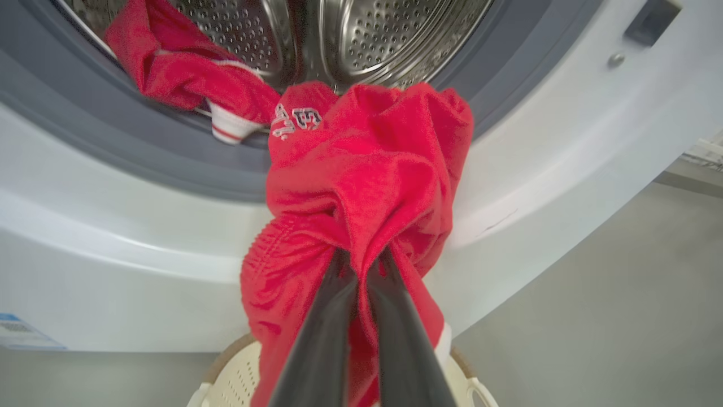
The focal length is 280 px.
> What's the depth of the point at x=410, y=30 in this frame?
45 cm.
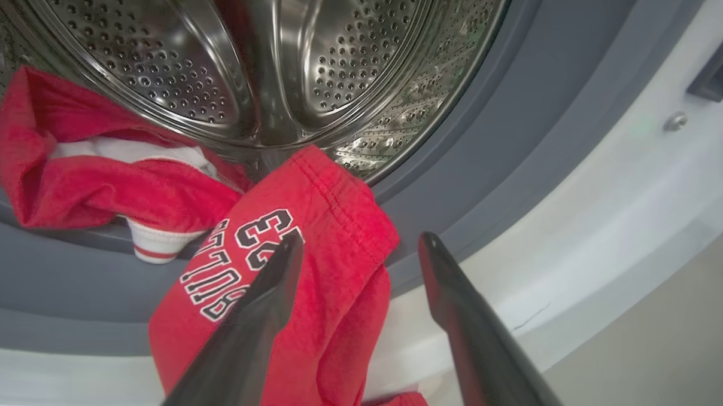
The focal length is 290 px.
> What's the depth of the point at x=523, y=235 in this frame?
15 cm.
